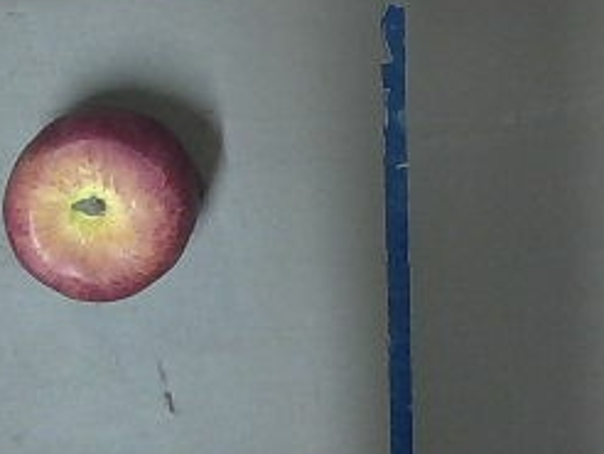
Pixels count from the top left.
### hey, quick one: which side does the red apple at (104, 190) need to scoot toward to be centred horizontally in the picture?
Right

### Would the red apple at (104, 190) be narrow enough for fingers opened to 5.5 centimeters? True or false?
False

